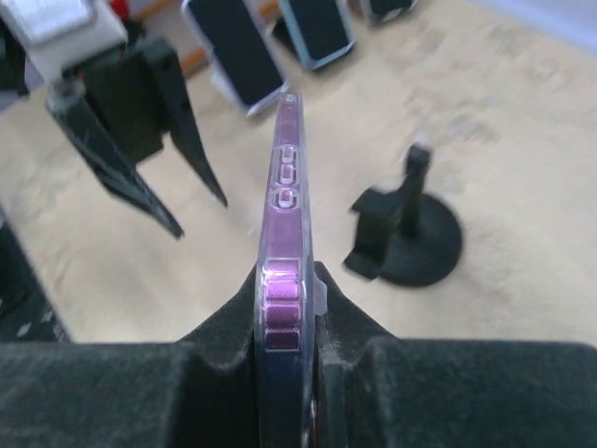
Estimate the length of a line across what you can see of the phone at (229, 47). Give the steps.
True span ≈ 7.7 cm
Opposite edges: (210, 59), (264, 28)
Span in the image = √((264 − 210)² + (59 − 28)²) = 62 px
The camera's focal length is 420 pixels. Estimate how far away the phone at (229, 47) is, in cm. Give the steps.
Depth = focal length × true span / span in the image = 420 × 7.7 / 62 = 52.2 cm
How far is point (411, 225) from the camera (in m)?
0.41
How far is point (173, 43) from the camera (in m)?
0.67
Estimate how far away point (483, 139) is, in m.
0.49
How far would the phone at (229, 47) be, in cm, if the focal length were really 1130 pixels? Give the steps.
Depth = focal length × true span / span in the image = 1130 × 7.7 / 62 = 140.3 cm
